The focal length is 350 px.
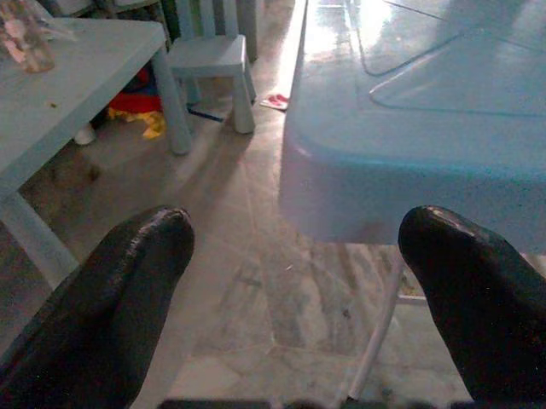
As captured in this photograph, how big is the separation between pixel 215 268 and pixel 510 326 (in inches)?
36.60

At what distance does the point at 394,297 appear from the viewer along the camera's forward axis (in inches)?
28.54

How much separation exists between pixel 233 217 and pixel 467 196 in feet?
3.202

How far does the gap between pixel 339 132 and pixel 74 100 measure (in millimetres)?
730

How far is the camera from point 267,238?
3.348ft

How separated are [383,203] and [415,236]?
0.031m

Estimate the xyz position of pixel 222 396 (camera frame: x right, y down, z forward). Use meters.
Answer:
(-0.114, 0.414, 0.750)

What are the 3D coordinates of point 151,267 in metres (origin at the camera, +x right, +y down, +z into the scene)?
(-0.027, 0.013, 0.075)

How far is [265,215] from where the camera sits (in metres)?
1.081

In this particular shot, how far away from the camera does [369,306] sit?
2.880ft

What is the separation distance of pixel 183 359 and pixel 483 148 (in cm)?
82.9

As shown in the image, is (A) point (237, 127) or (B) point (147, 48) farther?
(A) point (237, 127)

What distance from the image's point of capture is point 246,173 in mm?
1207

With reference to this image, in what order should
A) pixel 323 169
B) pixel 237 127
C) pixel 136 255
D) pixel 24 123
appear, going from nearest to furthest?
pixel 136 255, pixel 323 169, pixel 24 123, pixel 237 127

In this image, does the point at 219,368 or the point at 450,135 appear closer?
the point at 450,135

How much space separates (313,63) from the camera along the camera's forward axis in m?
0.183

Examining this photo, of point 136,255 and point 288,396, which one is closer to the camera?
point 136,255

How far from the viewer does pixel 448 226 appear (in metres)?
0.083

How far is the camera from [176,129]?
47.62 inches

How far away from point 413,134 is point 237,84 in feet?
3.879

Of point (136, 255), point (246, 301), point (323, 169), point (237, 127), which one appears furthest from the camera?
point (237, 127)

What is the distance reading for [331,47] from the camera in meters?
0.197

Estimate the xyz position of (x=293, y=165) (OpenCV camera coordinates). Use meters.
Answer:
(0.007, -0.016, 0.137)
